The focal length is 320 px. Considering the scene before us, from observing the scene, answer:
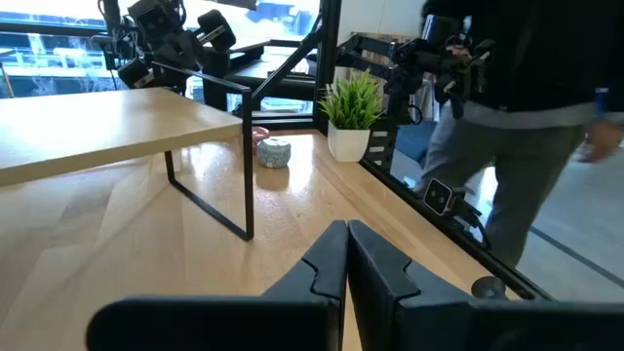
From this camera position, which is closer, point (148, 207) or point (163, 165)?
point (148, 207)

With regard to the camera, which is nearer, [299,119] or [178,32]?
[178,32]

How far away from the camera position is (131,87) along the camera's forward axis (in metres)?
0.478

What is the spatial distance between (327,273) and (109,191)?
48.3 centimetres

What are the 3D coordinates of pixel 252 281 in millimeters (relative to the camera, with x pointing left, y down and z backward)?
(64, 104, -321)

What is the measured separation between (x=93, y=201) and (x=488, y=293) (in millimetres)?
488

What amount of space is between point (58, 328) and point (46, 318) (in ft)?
0.061

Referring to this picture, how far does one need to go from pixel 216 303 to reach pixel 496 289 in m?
0.336

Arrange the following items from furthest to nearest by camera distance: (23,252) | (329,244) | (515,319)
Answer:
(23,252)
(329,244)
(515,319)

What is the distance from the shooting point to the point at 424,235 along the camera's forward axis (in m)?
0.422

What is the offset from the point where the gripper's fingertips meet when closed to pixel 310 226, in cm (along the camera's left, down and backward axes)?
(1.6, 4.4, -30.6)

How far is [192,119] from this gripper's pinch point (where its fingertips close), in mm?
234

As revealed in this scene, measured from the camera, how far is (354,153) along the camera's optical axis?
24.27 inches

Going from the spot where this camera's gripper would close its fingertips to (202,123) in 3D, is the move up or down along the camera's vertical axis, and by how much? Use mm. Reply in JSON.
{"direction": "up", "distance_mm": 70}

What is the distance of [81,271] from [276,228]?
0.685ft

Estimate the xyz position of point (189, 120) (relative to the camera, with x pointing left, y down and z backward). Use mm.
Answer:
(115, -54, -290)

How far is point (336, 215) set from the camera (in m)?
0.446

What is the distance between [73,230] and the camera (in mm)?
366

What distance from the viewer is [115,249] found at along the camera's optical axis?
0.346m

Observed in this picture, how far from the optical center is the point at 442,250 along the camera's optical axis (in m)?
0.396

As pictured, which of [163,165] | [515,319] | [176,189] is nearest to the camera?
[515,319]

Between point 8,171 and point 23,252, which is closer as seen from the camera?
point 8,171

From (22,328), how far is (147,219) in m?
0.162

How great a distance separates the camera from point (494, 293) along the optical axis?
0.297 m

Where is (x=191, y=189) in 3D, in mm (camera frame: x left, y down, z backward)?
(186, 16, -475)

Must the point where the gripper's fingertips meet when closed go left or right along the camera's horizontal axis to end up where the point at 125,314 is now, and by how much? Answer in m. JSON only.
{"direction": "left", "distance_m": 0.031}

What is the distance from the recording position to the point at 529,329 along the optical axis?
35 mm
